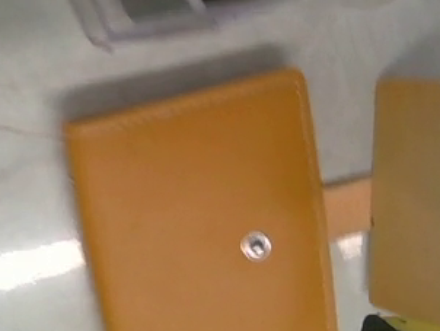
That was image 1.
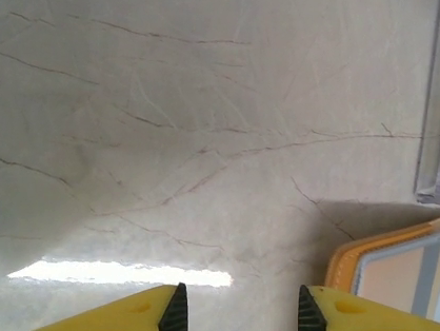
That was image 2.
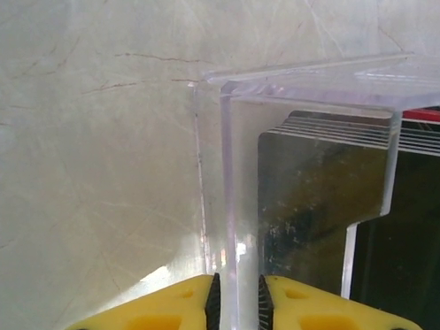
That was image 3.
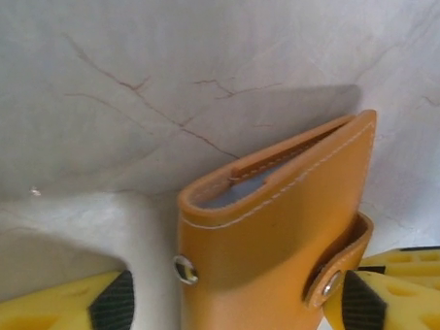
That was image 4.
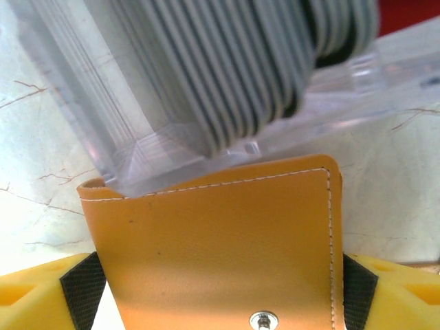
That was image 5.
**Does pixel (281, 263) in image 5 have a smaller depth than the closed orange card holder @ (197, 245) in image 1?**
Yes

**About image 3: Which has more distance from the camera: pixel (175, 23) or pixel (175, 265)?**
Pixel (175, 265)

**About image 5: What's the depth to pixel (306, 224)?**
7.3 centimeters

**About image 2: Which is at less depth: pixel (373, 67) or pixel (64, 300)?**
Pixel (64, 300)

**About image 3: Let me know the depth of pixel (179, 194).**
9.6 centimeters

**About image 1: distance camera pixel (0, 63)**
15.2 centimeters

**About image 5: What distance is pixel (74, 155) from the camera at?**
8.7 centimeters

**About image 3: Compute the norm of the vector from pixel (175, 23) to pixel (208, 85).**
1.7 centimeters

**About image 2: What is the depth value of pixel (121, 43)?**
10.7 centimeters

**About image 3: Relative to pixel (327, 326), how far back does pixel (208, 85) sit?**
2.2 centimeters

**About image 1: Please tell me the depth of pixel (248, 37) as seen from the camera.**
17.9 centimeters

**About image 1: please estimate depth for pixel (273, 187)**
18.4 centimeters

